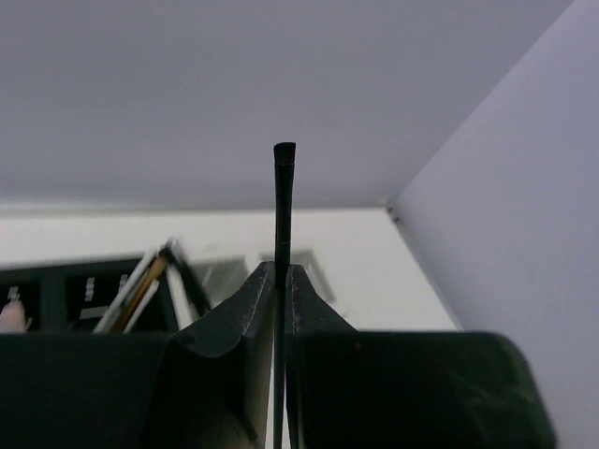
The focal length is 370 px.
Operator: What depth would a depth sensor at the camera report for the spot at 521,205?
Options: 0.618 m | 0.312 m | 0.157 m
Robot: 0.618 m
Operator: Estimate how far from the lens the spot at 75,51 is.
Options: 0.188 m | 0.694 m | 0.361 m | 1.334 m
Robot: 0.361 m
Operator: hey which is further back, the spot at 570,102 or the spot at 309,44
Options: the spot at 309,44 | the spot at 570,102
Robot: the spot at 570,102
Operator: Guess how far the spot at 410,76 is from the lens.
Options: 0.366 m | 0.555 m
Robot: 0.555 m
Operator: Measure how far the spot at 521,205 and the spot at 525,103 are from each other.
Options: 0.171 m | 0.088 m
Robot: 0.171 m
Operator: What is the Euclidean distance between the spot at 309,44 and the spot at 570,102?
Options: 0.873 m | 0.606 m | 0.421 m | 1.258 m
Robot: 0.421 m
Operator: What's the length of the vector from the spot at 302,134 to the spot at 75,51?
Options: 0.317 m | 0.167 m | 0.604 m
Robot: 0.317 m
